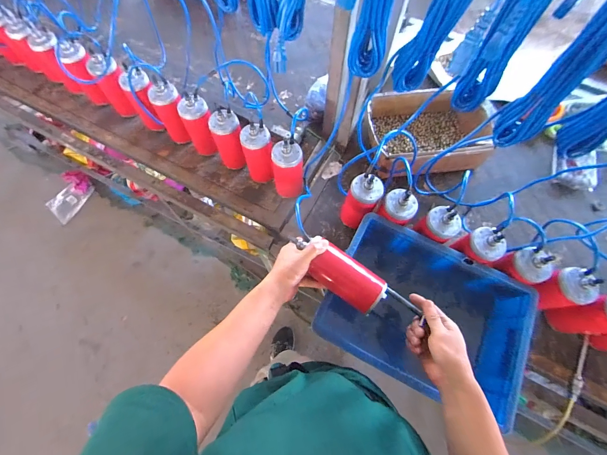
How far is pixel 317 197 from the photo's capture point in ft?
2.69

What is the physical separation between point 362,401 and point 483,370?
0.35 m

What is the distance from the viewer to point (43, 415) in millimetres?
1500

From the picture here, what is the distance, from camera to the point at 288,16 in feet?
1.80

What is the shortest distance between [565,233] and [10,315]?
7.786 feet

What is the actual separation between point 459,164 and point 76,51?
3.768 feet

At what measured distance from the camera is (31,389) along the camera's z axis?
4.918 feet

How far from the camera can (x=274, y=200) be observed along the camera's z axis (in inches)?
32.75

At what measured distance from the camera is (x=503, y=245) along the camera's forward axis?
599 mm

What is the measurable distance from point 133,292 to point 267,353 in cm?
77.5

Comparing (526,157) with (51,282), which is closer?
(526,157)

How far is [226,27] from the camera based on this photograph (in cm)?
111.3

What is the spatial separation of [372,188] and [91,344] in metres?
1.60

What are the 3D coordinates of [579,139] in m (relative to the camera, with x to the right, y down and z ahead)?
(0.472, -0.151, 0.483)

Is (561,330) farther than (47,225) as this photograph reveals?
No

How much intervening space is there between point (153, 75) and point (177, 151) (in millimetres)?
222

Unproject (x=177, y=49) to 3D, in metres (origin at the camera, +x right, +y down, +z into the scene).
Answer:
(-0.472, -0.667, 1.057)

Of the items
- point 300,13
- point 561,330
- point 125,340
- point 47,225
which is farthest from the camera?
point 47,225

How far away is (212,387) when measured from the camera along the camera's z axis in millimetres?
407

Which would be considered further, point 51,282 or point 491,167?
point 51,282

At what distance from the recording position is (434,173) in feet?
2.81

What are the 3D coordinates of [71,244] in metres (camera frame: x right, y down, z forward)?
(-1.320, 0.094, 1.604)

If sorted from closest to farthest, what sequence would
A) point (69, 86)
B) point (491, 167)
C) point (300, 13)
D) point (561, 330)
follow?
point (300, 13), point (561, 330), point (491, 167), point (69, 86)
